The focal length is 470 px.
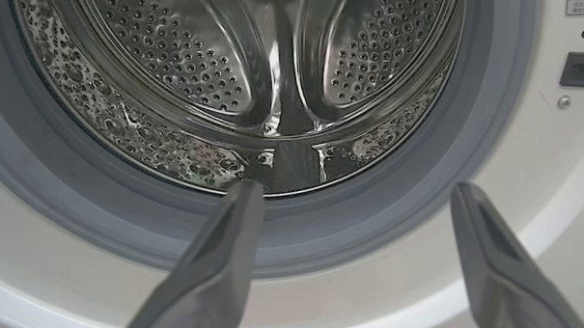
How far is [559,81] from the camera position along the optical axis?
26.4 cm

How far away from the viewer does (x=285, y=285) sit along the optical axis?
0.357 m

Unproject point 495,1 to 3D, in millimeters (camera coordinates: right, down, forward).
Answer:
(108, -87, 237)

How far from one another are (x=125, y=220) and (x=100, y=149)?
1.94 inches

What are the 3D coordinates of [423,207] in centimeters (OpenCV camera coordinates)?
(9.1, 3.1, 31.9)

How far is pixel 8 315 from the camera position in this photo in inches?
13.44

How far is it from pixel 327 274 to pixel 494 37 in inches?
8.02

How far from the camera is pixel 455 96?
0.918 feet

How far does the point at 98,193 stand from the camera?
1.040 feet

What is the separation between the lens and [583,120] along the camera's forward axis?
269mm

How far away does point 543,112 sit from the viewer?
10.90 inches

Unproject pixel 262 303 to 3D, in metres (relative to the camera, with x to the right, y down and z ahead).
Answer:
(-0.021, 0.104, 0.361)

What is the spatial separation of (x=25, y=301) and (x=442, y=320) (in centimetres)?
29.2

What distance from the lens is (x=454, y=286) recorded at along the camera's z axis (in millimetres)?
343

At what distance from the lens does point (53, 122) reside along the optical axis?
12.33 inches

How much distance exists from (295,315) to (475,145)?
18.3cm

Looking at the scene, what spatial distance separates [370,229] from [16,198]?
0.225 meters

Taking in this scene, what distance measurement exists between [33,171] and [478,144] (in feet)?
0.894
